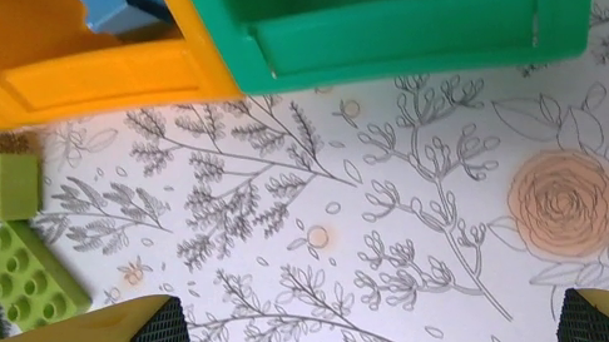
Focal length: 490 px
Camera's-eye view: which sideways move, left or right, would risk hitting the green lego at [21, 273]?

left

Which half of the frame is the better place to drop a tool that must not touch the part of the outer orange-yellow bin at [35, 67], right or left?

right

To centre the green lego at [21, 273], which direction would be counterproductive to pan, left or right?

right

Suppose the planner mirrors the frame horizontally. Which side, left or right, holds the outer orange-yellow bin at [35, 67]?

right

